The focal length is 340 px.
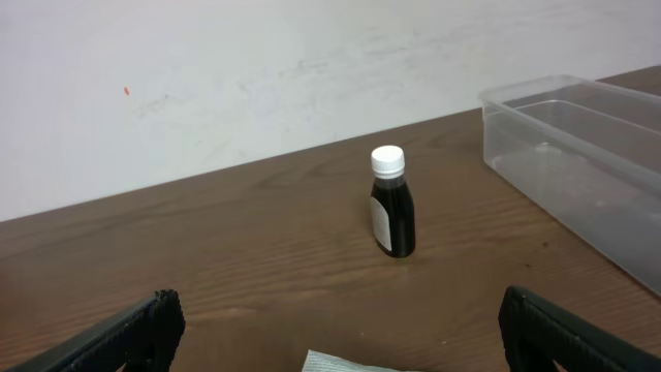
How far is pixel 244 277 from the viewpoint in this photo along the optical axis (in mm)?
359

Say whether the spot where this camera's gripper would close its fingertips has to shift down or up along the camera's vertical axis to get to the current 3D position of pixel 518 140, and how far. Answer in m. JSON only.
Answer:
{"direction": "up", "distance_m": 0.087}

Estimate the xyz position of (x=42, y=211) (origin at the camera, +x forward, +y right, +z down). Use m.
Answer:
(0.587, -0.514, 0.044)

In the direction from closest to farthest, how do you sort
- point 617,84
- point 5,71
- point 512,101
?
point 512,101 < point 5,71 < point 617,84

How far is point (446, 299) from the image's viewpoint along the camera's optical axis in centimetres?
29.3

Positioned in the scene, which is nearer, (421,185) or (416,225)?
(416,225)

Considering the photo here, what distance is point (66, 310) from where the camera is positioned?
0.362m

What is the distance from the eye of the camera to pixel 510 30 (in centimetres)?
58.9

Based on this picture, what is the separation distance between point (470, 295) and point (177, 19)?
0.525 m

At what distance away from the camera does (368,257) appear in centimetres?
35.4

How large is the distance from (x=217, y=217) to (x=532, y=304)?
1.467 feet

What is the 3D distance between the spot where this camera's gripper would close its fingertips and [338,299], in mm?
229

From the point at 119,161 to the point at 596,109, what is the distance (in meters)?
0.708

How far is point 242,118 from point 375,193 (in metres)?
0.343

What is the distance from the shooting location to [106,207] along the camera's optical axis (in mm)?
560

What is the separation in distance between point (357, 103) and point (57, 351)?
57.7 centimetres

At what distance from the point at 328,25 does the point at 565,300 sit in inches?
18.71

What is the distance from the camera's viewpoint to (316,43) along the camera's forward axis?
0.539 m

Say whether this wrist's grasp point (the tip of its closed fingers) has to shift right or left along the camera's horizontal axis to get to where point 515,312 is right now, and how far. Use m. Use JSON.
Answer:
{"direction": "right", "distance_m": 0.049}

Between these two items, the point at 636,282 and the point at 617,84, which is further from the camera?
the point at 617,84

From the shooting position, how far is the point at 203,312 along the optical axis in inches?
12.88

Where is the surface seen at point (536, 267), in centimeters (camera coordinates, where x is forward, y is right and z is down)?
(30.6, 18.7, 7.4)

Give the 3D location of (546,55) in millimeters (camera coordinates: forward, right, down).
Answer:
(625, 403, -247)

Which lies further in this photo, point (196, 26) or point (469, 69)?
point (469, 69)

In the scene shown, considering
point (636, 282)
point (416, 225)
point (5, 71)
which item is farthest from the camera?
point (5, 71)

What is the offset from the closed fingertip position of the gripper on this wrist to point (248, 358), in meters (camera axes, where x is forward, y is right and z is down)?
(0.181, -0.069, 0.108)

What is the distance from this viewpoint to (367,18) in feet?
1.753
